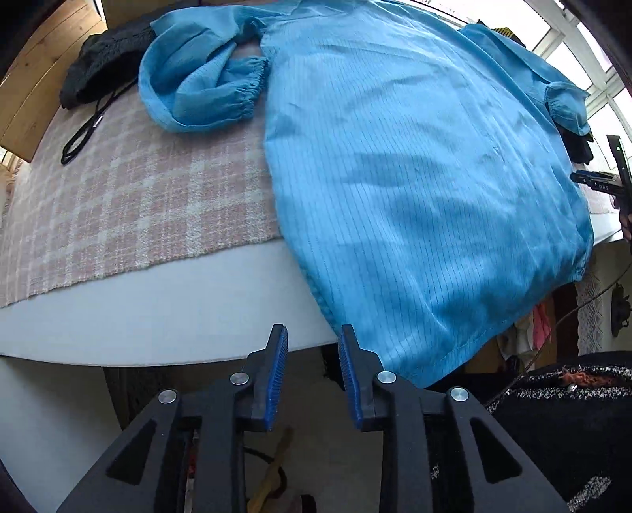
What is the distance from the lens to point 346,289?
0.494ft

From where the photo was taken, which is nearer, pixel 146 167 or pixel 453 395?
pixel 453 395

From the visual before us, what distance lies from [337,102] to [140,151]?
0.207 m

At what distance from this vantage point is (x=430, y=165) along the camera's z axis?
0.577 feet

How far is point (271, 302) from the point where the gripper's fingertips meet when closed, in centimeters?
5.2

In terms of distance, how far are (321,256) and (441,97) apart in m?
0.259

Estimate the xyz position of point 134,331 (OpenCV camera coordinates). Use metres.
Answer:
(-0.141, 0.051, 0.148)

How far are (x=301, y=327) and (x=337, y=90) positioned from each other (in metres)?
0.214

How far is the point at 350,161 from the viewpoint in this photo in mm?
172

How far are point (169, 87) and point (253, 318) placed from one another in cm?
30.5

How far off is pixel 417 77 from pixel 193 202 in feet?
0.965

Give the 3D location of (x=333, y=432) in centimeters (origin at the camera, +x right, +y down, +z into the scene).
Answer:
(8.7, 68.7, 83.0)

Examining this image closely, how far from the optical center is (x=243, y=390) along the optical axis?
0.070m

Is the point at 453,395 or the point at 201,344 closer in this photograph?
the point at 453,395

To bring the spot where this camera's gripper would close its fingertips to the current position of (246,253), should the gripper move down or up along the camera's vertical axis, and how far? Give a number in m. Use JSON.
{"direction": "up", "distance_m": 0.044}

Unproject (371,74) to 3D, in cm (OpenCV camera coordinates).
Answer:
(6.4, -20.9, 19.7)

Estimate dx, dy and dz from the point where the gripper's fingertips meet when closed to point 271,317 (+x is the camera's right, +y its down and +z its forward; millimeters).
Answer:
(-29, 2, 39)

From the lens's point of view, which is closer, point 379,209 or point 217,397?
point 217,397

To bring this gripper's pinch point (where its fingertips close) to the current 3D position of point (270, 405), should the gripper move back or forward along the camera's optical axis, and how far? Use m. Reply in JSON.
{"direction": "back", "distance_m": 0.062}

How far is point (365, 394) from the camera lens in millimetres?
70

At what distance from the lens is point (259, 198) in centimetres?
18.7

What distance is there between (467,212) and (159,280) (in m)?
0.255

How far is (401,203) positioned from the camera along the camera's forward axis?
0.168 m

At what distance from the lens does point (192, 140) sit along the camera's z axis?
195mm

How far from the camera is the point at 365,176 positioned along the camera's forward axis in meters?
0.171
